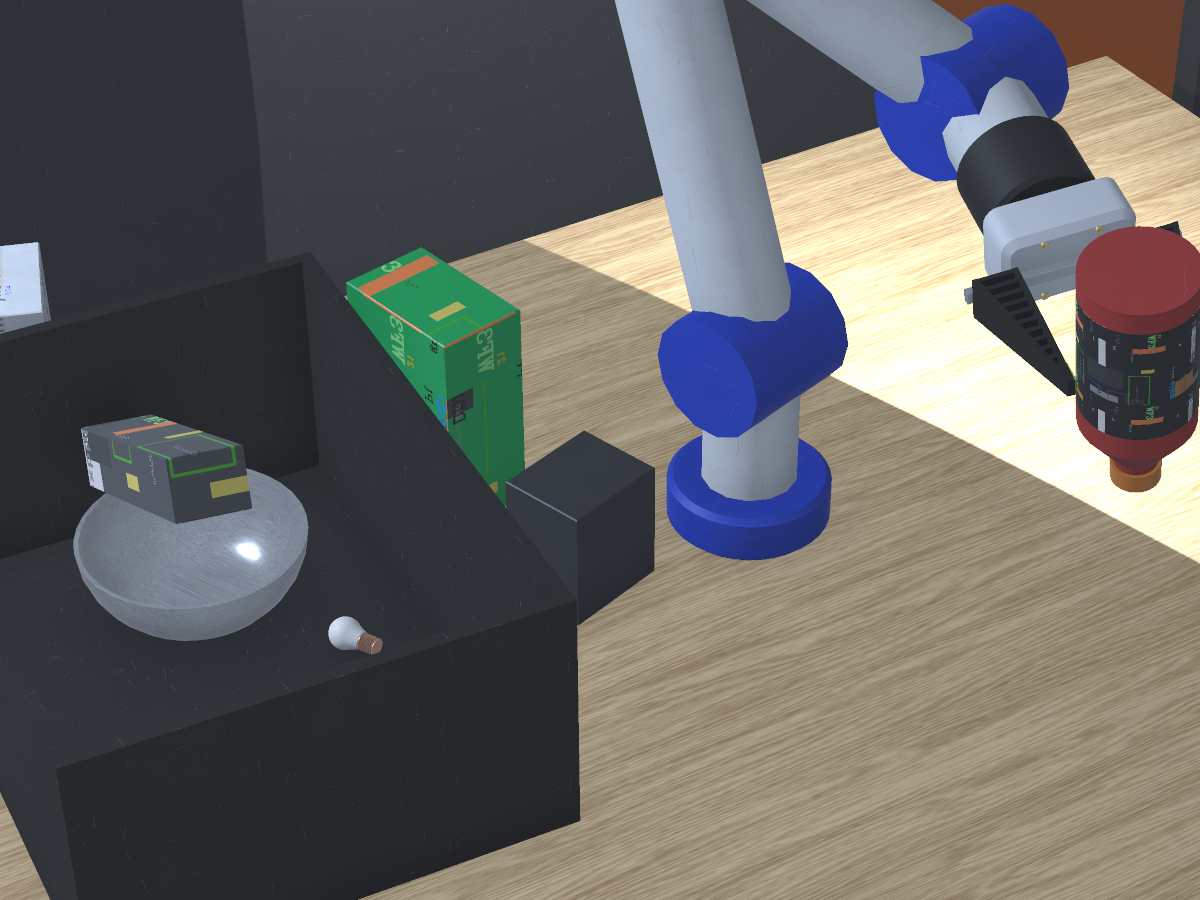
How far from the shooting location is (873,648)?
69.95 inches

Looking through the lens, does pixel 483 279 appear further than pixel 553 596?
Yes

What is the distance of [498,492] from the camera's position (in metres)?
1.88

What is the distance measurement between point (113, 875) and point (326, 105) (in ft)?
3.19

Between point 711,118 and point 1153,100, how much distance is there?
2.411ft

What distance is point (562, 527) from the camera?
5.766 ft

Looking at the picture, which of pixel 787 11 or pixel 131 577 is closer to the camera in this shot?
pixel 787 11

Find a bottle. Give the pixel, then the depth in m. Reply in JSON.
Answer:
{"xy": [1137, 349], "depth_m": 1.516}

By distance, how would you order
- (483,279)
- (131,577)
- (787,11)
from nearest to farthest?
(787,11) < (131,577) < (483,279)

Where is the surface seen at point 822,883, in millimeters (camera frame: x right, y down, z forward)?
(128, 250, 1612)

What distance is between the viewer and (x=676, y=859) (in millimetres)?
1628

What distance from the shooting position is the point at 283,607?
5.933ft

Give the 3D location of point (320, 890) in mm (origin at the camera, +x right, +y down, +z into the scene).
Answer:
(-159, 250, 1586)

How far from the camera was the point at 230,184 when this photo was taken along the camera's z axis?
2321 millimetres

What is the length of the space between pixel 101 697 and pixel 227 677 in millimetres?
79

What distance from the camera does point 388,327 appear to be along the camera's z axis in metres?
1.82

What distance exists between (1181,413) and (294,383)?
2.032 feet

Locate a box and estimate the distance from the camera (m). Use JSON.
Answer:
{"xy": [167, 468], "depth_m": 1.633}

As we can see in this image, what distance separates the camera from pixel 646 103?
172.6cm
